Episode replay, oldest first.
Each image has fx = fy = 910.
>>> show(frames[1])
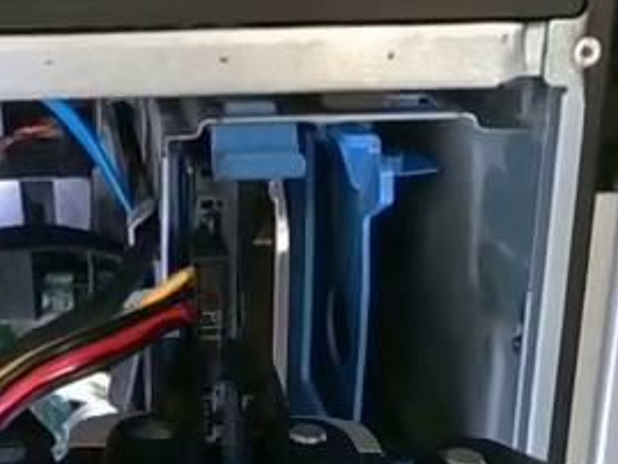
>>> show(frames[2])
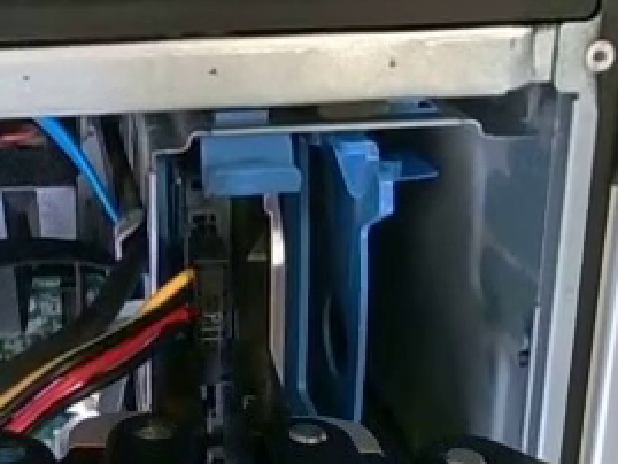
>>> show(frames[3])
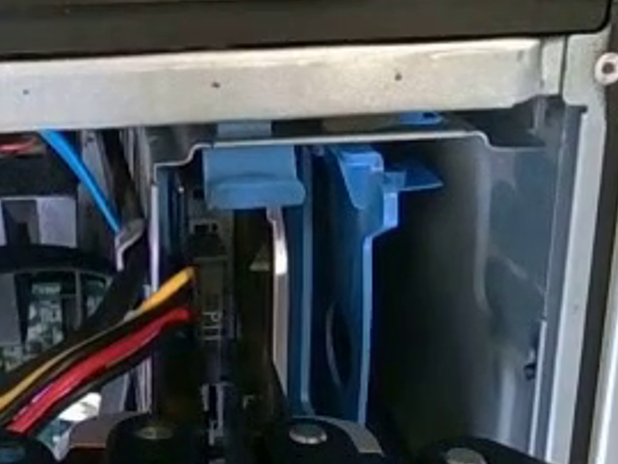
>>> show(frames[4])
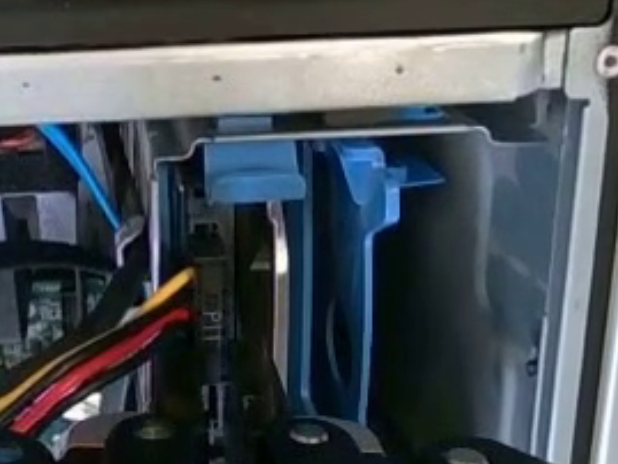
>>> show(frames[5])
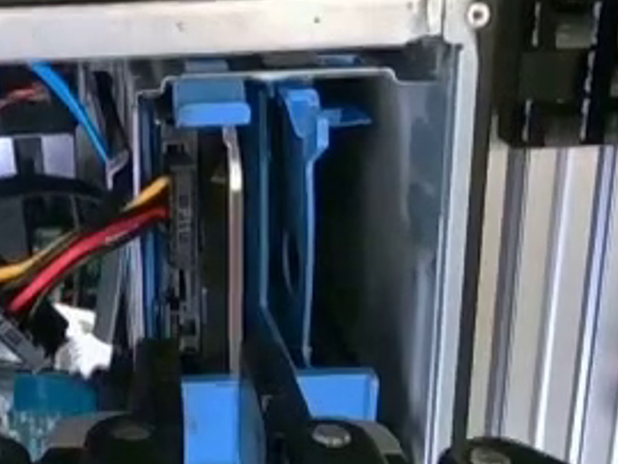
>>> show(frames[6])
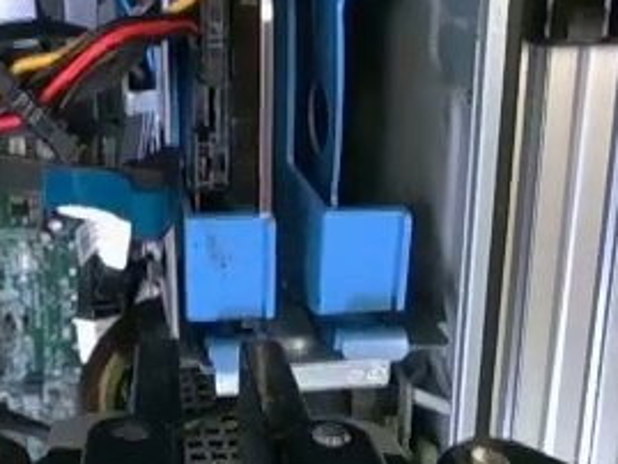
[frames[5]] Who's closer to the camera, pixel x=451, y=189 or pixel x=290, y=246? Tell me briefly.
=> Pixel x=451, y=189 is closest.
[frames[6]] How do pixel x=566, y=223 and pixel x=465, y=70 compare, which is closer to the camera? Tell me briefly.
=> That would be pixel x=465, y=70.
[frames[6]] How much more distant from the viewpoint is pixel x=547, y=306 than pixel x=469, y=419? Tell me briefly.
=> Estimated 20.0 centimetres.
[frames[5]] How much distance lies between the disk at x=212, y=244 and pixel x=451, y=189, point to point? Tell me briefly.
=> It's about 5.6 centimetres.
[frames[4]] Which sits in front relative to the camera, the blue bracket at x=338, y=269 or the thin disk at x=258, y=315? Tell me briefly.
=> Looks like the thin disk.
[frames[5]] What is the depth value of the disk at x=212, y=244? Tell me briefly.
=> I'd say 21.6 centimetres.
